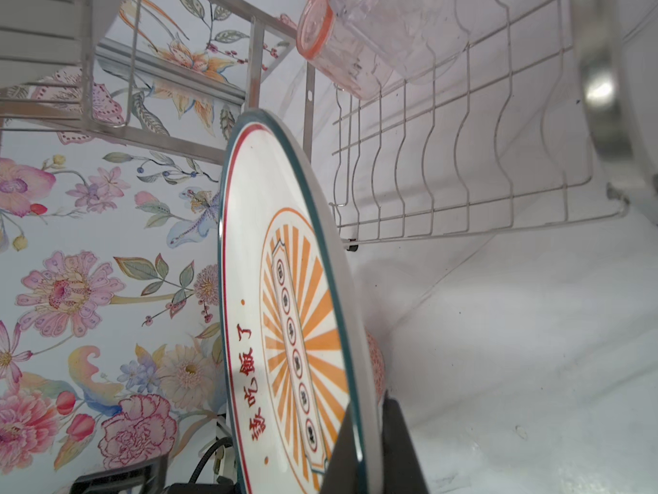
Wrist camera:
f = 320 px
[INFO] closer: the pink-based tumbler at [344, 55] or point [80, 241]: pink-based tumbler at [344, 55]
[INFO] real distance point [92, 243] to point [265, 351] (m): 0.663
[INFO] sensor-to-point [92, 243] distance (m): 0.710
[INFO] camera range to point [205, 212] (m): 0.833
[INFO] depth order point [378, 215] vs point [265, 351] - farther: point [378, 215]
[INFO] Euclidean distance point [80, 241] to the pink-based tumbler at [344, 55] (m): 0.659
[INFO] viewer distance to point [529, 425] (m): 0.235
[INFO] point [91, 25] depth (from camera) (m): 0.186
